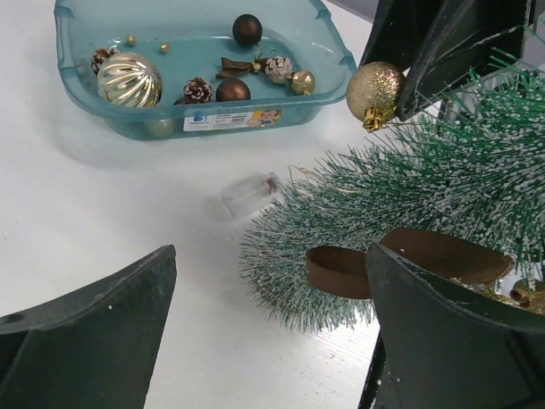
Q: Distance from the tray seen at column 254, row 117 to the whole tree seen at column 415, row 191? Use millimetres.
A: 296
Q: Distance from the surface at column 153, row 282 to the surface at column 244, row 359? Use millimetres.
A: 272
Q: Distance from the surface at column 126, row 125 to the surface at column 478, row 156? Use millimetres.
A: 382
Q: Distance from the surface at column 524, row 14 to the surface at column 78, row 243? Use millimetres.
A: 430
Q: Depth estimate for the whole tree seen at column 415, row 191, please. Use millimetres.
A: 193
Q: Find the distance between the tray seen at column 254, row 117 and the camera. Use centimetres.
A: 45.1
